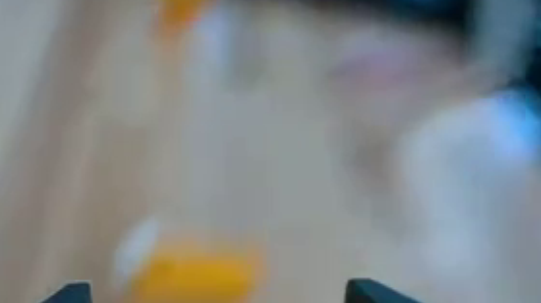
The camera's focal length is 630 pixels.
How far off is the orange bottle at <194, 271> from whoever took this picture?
That's 284 millimeters.

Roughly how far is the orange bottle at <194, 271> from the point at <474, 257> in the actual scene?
Just about 193 millimeters.

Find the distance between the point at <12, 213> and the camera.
The depth is 297 millimeters.

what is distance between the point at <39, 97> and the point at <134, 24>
153 millimeters or so.

